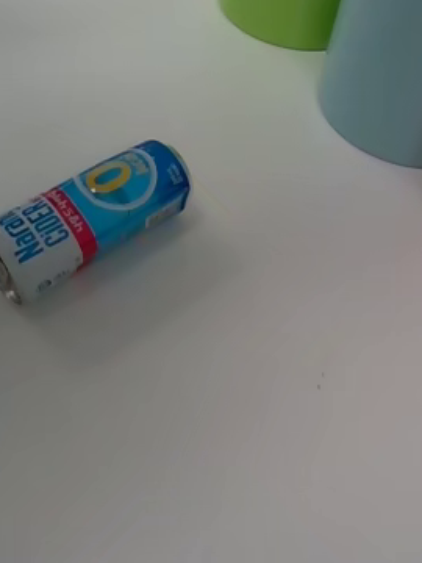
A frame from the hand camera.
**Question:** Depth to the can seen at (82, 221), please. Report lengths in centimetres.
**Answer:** 35.9 cm

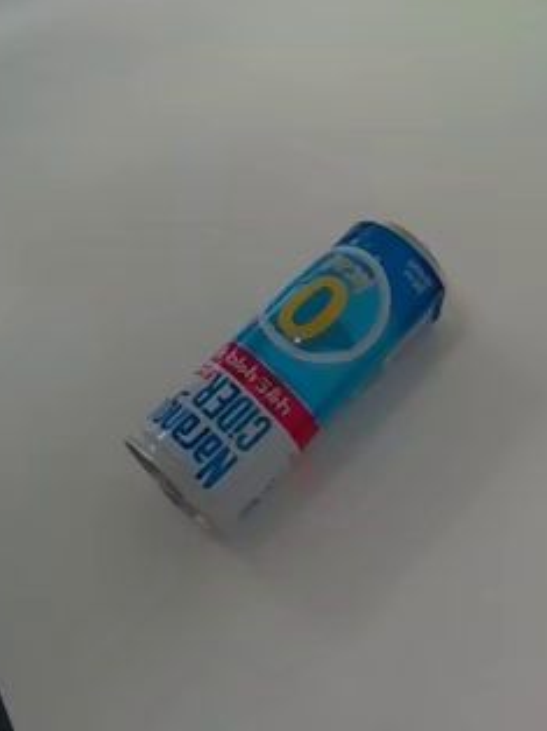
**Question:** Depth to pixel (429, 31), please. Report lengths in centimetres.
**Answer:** 48.0 cm

